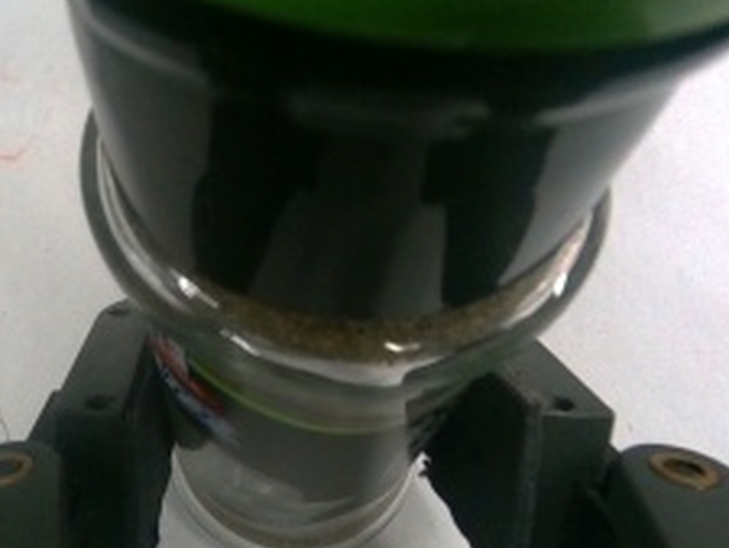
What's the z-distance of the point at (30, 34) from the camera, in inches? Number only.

6.7

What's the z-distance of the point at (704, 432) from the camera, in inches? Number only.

5.4

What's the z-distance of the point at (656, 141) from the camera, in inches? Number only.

6.9

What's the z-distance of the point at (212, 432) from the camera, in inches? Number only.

2.4

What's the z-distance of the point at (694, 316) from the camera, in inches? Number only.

5.9

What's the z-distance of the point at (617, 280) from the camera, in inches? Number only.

6.0

